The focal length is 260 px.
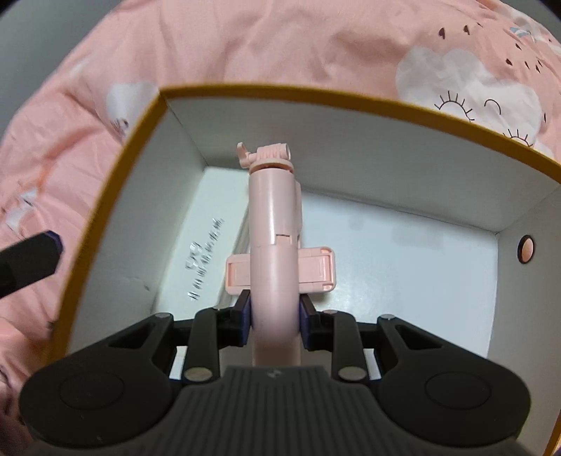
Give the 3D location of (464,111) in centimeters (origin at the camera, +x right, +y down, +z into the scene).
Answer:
(20.9, -13.9, 21.2)

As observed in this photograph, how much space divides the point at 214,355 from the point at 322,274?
0.083 metres

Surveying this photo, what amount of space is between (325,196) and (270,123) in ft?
0.299

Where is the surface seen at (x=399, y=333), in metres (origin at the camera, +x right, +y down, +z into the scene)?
(0.042, 0.033, 0.078)

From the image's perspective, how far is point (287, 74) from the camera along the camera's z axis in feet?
0.685

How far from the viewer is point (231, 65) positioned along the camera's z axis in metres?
0.218

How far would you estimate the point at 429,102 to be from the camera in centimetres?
21.8

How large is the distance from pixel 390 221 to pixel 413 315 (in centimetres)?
8.2

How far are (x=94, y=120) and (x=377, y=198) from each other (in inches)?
14.04

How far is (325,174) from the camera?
0.648ft

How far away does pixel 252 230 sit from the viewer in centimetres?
13.6

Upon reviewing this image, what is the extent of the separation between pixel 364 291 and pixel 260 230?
112 millimetres

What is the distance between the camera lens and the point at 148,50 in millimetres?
206

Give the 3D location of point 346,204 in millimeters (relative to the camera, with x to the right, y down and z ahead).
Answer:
(61, -28, 223)

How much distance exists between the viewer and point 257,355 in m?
0.120

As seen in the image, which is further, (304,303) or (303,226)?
(303,226)

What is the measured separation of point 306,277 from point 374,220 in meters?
0.110

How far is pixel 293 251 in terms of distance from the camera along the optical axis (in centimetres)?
13.2

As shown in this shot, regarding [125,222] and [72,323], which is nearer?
[72,323]

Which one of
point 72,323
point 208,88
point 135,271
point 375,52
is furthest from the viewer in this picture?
point 375,52

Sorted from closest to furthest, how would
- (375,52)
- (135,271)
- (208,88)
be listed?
1. (208,88)
2. (135,271)
3. (375,52)

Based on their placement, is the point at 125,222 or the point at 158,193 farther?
the point at 158,193

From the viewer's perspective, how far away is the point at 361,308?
0.638 ft
